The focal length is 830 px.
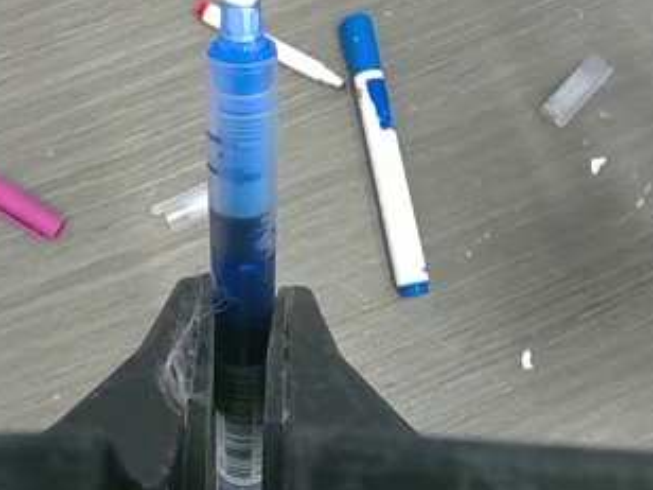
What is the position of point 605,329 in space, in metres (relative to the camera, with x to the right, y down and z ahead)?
(0.134, 0.040, 0.420)

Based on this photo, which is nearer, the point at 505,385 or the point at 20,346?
the point at 20,346

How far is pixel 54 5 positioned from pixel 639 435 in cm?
35.7

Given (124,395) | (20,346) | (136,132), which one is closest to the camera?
(124,395)

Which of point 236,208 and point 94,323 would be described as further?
point 94,323

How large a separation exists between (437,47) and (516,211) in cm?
9.3

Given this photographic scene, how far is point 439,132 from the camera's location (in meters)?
0.43

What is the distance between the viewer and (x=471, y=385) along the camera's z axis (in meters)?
0.41

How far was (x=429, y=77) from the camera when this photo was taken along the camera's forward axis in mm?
430

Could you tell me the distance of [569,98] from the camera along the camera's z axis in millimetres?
437

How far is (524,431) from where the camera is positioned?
406 mm

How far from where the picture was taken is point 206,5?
415 mm

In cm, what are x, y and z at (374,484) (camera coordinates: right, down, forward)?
(0.2, 1.0, 3.7)

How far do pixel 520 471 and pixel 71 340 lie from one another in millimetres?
373

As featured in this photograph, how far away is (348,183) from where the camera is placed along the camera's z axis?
41.5 centimetres

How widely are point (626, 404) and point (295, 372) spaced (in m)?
0.35

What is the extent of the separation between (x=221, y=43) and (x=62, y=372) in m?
0.31

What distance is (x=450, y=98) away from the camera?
43.0 centimetres

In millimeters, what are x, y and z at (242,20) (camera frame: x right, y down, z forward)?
(-10, -27, 97)

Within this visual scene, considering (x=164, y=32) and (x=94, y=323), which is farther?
(x=164, y=32)

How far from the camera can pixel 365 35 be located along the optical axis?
0.42 meters

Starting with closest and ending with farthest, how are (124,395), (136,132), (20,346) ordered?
(124,395)
(20,346)
(136,132)

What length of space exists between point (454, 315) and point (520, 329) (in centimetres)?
3.3
